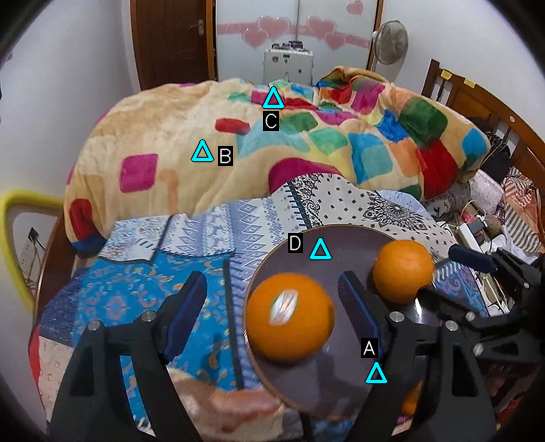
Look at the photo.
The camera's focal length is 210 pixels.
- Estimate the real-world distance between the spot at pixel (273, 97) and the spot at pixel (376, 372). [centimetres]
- 83.3cm.
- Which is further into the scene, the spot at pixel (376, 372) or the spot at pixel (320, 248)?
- The spot at pixel (320, 248).
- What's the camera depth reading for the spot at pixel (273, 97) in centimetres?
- 70.2cm.
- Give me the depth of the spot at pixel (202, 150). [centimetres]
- 37.3cm.
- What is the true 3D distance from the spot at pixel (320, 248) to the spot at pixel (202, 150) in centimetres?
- 29.5cm.
